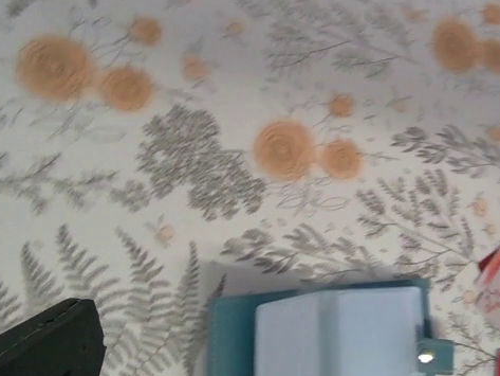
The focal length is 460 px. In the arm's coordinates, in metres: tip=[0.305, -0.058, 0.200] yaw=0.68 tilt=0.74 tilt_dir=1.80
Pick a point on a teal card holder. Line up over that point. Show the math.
Teal card holder: at (234, 308)
Spot straight below the gripper: (196, 283)
Gap right in the image ≈ 0.017 m
Gap up in the image ≈ -0.012 m
Image right, in the arm's axes = (cos(yaw), sin(yaw)) = (cos(0.68), sin(0.68)) = (0.778, 0.629)
Image up, in the arm's axes = (-sin(yaw), cos(yaw)) = (-0.629, 0.778)
Move = gap right * image right + gap up * image up = 0.017 * (0.778, 0.629) + (-0.012) * (-0.629, 0.778) = (0.021, 0.001) m
Target = tip + move = (0.305, -0.058) + (0.021, 0.001) = (0.326, -0.057) m
Distance to move = sqrt(0.021^2 + 0.001^2) = 0.021 m
Lined up before the move (within 0.02 m)? 0.021 >= 0.02, so no
